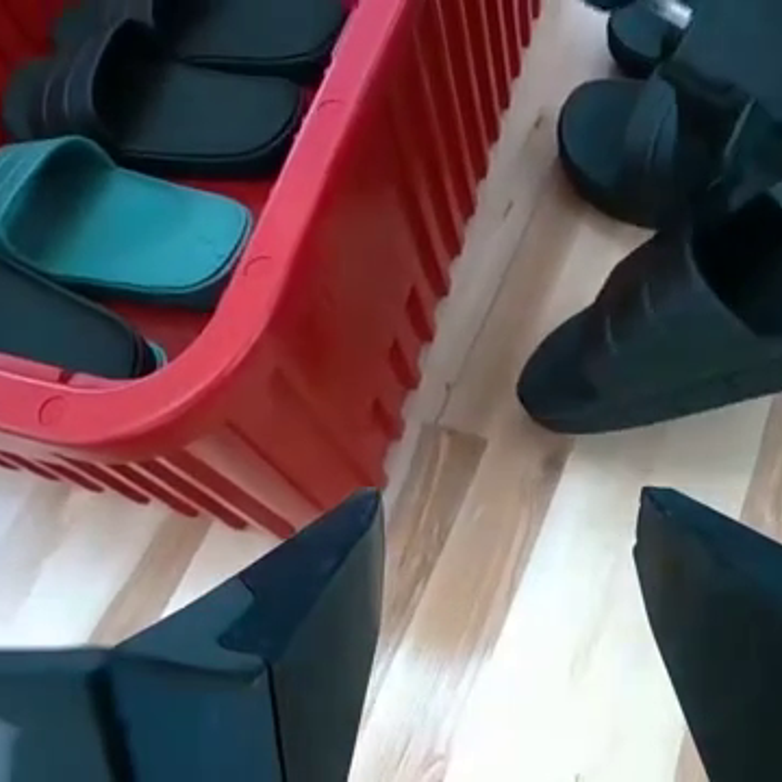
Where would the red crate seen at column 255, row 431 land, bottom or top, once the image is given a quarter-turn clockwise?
Top.

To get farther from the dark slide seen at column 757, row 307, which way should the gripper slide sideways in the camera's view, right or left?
Left.

